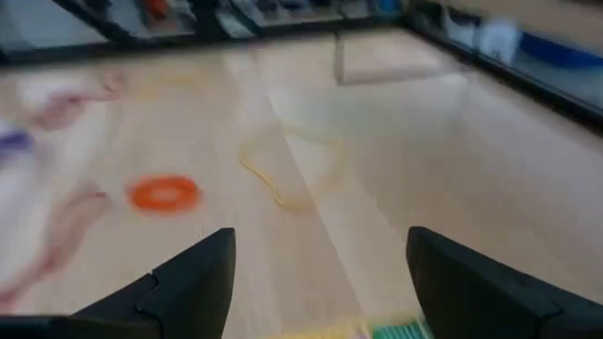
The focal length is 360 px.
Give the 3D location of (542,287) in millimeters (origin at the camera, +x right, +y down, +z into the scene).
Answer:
(45, 22, 69)

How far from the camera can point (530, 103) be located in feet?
1.464

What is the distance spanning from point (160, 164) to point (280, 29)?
1.417ft

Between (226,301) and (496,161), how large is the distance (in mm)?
326

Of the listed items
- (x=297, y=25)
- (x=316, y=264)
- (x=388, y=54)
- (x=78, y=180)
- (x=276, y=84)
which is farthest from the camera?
(x=297, y=25)

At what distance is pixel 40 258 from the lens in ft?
0.817

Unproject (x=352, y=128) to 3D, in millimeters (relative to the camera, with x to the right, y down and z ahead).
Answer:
(55, -44, 402)

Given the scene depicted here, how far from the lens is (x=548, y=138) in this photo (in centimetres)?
37.7

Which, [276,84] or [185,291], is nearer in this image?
[185,291]

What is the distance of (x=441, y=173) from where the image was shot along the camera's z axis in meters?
0.330

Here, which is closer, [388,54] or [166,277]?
[166,277]

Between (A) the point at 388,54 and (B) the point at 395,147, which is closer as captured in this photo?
(B) the point at 395,147

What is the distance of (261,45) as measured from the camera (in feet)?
2.174

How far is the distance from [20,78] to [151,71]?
20.6cm

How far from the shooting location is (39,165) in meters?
0.348

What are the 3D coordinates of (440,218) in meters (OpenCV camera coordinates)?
(0.106, 0.037, 0.281)

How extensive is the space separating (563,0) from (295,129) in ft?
0.832

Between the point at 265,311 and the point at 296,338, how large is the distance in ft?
0.106

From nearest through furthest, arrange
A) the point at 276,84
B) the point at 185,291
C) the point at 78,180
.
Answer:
the point at 185,291
the point at 78,180
the point at 276,84

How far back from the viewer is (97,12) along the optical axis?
58.9 cm

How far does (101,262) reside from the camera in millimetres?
246

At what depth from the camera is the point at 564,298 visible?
66mm

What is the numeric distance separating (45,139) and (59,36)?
1.218 feet
